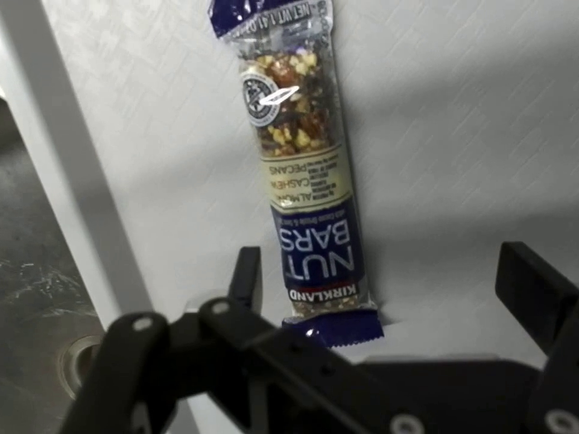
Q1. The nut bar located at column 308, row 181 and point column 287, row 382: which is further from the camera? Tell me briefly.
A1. Farther: the nut bar located at column 308, row 181

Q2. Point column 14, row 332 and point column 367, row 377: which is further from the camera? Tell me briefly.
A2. Farther: point column 14, row 332

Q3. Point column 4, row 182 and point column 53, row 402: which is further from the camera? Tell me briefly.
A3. Farther: point column 53, row 402

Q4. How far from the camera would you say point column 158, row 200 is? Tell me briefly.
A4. It's roughly 0.205 m from the lens.

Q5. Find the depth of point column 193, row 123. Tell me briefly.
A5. Somewhere near 0.189 m.

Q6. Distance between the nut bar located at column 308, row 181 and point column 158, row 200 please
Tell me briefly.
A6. About 0.076 m.

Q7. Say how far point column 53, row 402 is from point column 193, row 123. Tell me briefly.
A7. Just about 0.433 m.

